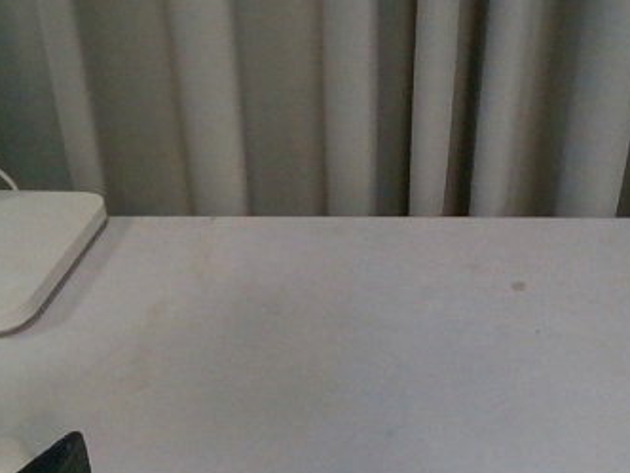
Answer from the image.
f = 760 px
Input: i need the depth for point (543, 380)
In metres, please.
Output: That's 0.380m.
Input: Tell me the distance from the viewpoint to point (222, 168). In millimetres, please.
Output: That's 581mm.
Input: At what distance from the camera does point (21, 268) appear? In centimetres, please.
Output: Somewhere near 45.8cm.
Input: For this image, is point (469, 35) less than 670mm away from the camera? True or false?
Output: True
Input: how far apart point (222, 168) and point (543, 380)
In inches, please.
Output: About 11.8in.
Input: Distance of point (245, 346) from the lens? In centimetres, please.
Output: About 41.3cm.
